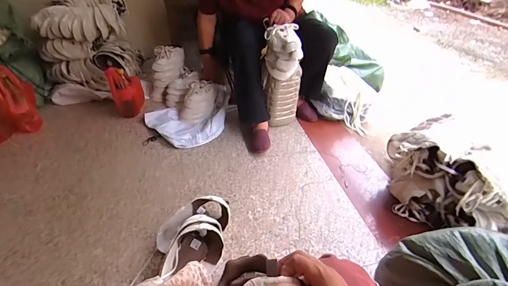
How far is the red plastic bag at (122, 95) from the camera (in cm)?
152.5
